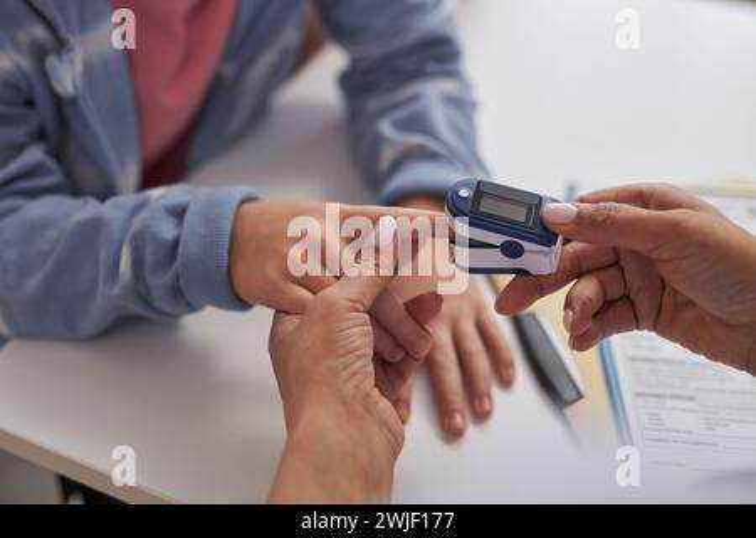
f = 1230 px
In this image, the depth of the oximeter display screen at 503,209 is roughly 525 mm.
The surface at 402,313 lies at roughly 574 mm from the camera.
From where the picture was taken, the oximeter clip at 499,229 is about 521 mm away.
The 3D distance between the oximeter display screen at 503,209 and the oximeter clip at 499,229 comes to 10 mm.
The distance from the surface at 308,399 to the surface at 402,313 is 76 mm.
